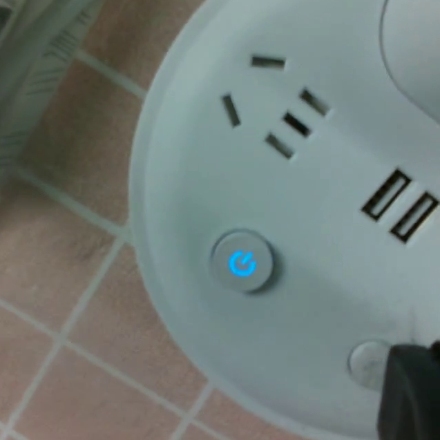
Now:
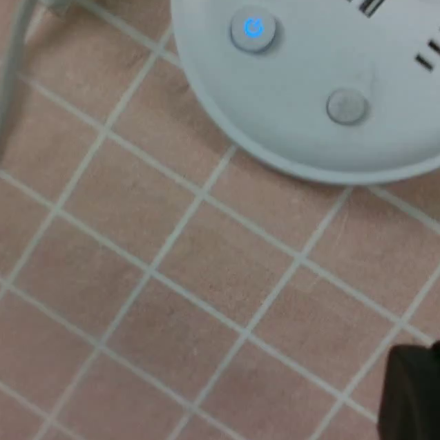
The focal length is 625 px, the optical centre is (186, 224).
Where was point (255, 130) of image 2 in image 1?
[250, 384]
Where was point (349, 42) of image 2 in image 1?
[379, 278]
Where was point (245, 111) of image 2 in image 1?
[236, 362]
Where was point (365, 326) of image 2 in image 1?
out of view
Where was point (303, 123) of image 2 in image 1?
[315, 381]
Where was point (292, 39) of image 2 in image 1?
[297, 274]
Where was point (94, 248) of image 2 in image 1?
out of view
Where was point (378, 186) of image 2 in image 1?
hidden
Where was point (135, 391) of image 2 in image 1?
out of view
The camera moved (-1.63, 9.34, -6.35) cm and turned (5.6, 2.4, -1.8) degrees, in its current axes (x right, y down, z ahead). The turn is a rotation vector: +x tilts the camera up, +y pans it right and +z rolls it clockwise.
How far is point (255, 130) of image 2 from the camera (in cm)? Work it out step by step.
In image 1: (250, 384)
Lens distortion: small
Without the rotation = (250, 384) rotated by (-5.6, -2.4, 1.8) degrees = (219, 452)
Shift in y = 452 - 130 = 322 px
Pixels from centre = 452 - 224 = 228 px
Depth = (focal length * move down - pixels from centre * move ahead) / shift = (625 * 9.34 - 228 * (-6.35)) / 322 = (5837.5 - (-1447.8)) / 322 = 7285.3 / 322 = 22.6 cm
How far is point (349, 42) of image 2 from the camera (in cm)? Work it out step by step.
In image 1: (379, 278)
Lens distortion: small
Without the rotation = (379, 278) rotated by (-5.6, -2.4, 1.8) degrees = (350, 345)
Shift in y = 345 - 42 = 303 px
Pixels from centre = 345 - 224 = 121 px
Depth = (focal length * move down - pixels from centre * move ahead) / shift = (625 * 9.34 - 121 * (-6.35)) / 303 = (5837.5 - (-768.35)) / 303 = 6605.85 / 303 = 21.8 cm
